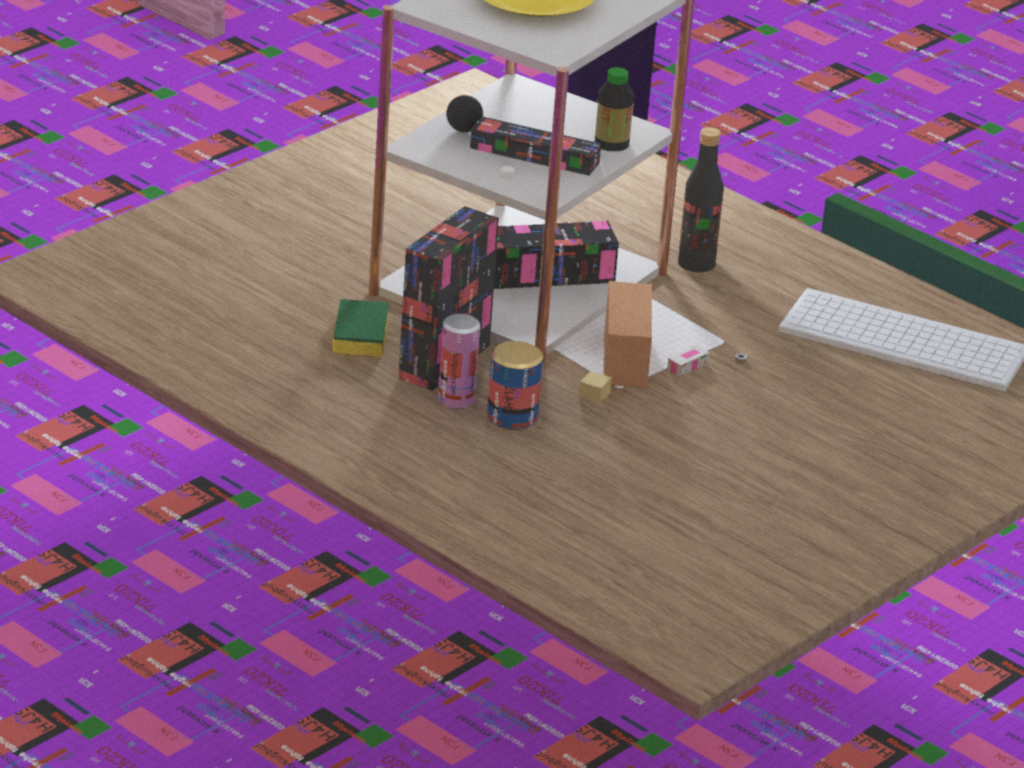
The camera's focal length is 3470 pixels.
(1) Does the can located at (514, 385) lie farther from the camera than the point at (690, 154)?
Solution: no
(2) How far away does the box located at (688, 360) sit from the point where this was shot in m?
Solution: about 5.13 m
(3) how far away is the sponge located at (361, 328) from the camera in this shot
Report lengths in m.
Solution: about 5.13 m
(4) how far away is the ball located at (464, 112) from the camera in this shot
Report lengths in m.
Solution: about 5.18 m
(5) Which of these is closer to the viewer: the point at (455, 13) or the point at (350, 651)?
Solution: the point at (455, 13)
